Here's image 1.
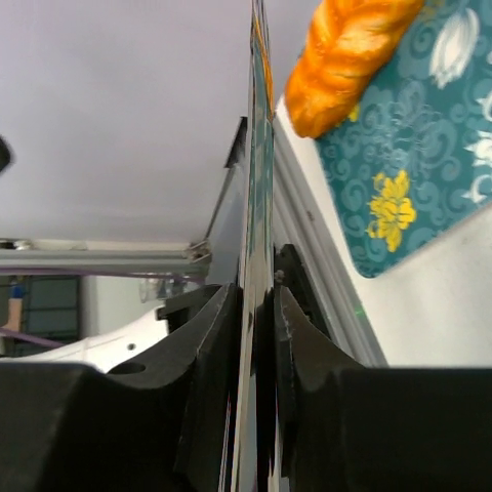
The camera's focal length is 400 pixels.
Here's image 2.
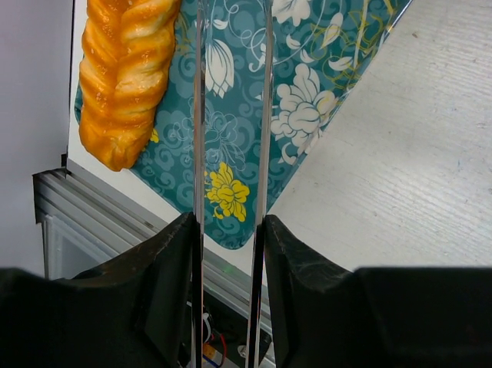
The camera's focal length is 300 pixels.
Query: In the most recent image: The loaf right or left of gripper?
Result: left
